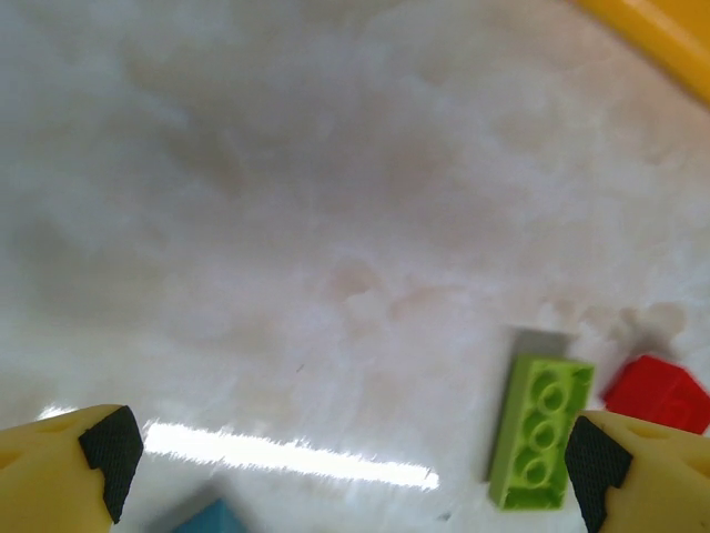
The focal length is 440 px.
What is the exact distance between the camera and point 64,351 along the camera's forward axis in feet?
0.448

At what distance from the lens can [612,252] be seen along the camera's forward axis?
189 mm

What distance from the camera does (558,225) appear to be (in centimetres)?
18.0

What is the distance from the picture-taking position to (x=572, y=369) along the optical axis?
0.591 ft

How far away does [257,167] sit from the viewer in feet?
0.477

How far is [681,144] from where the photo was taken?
0.192m

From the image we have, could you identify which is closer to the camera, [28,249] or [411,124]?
[28,249]

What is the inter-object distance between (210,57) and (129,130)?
0.112ft

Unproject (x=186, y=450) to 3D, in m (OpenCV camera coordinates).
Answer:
(-0.056, 0.063, 0.151)

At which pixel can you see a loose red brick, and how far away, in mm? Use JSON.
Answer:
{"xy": [657, 393], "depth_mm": 179}

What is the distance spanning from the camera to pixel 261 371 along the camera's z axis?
0.154m

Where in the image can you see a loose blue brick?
(212,520)

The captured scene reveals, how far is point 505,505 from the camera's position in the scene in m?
0.177

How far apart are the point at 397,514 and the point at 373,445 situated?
0.110 feet

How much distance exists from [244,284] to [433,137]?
8.6cm

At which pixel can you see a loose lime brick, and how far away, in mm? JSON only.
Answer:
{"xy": [540, 431], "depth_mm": 180}

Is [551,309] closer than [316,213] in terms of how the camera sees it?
No

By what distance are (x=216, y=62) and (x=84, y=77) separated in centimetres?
3.9

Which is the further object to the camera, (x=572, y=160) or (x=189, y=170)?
(x=572, y=160)

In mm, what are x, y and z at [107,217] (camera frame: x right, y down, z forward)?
(-75, -17, 135)
